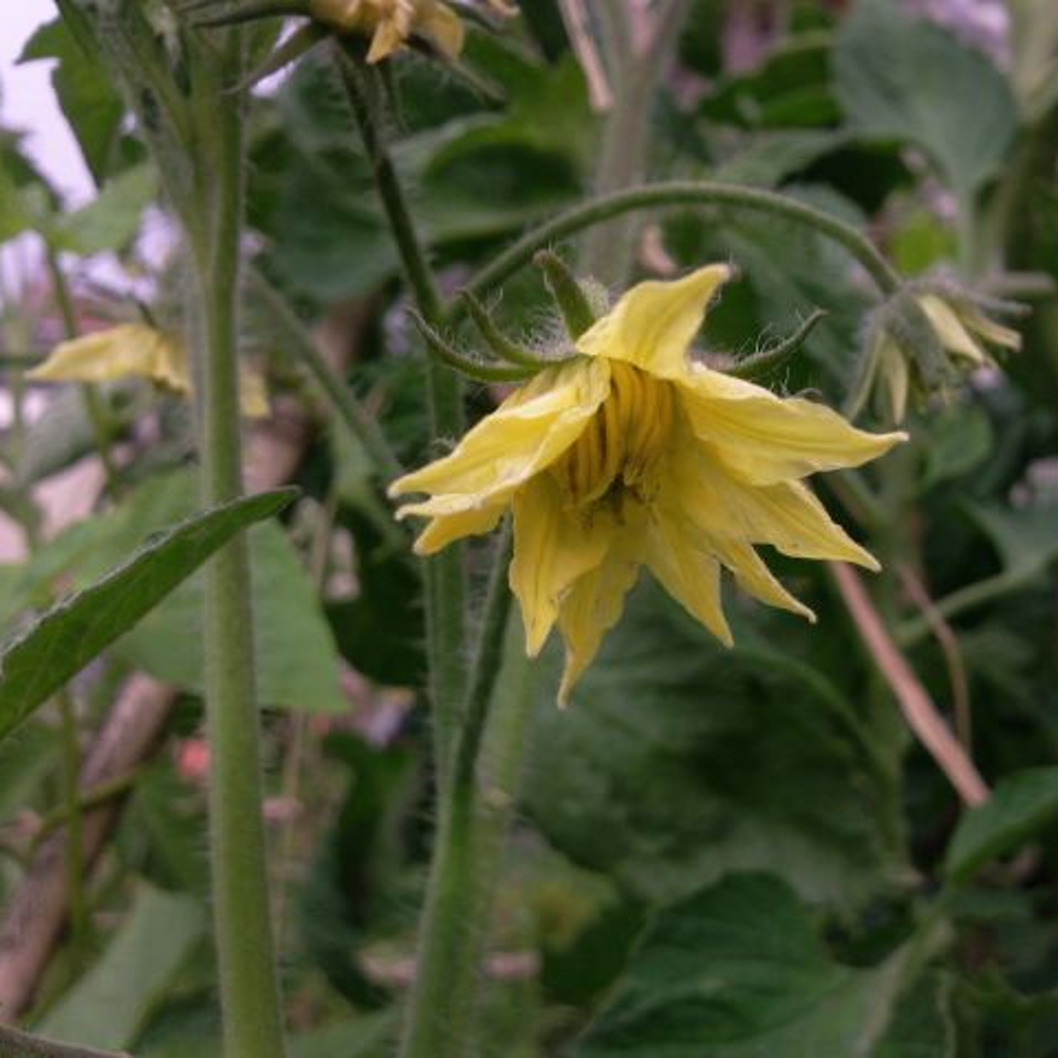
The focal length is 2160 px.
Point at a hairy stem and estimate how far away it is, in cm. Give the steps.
Position in the image: (682, 199)
Endpoints: (448, 305), (858, 230)
Apparent size = √((858 − 448)² + (305 − 230)²) = 417 px
Actual size ≈ 3.2 cm
Distance = focal length × actual size ÷ apparent size = 2160 × 3.2 ÷ 417 = 16.6 cm
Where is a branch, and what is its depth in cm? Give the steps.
Position in the image: (909, 691)
Endpoints: (832, 563), (977, 805)
Apparent size = √((977 − 832)² + (805 − 563)²) = 282 px
Actual size ≈ 3.1 cm
Distance = focal length × actual size ÷ apparent size = 2160 × 3.1 ÷ 282 = 23.7 cm
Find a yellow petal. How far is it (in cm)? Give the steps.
Position in the image: (772, 430)
Endpoints: (684, 404), (880, 455)
Apparent size = √((880 − 684)² + (455 − 404)²) = 203 px
Actual size ≈ 1.4 cm
Distance = focal length × actual size ÷ apparent size = 2160 × 1.4 ÷ 203 = 14.9 cm
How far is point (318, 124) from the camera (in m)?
0.28
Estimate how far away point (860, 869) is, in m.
0.23
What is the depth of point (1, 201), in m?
0.21
